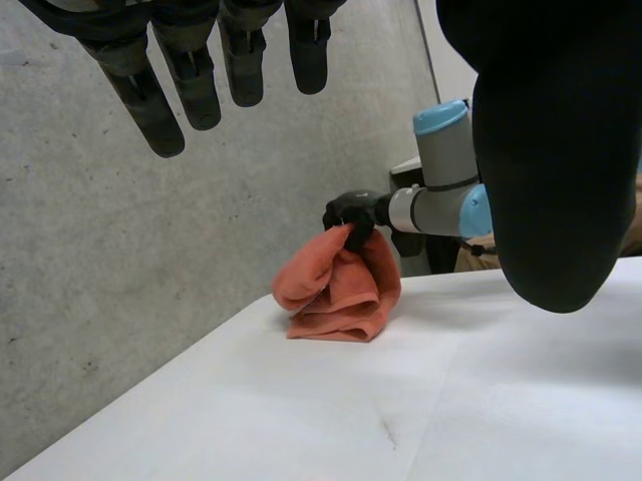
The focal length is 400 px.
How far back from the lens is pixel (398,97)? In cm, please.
200.0 cm
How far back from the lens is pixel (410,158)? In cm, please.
203.4 cm
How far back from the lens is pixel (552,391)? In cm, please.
38.4 cm
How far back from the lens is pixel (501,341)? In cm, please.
49.6 cm
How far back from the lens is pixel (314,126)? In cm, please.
131.2 cm
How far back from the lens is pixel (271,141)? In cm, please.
111.7 cm
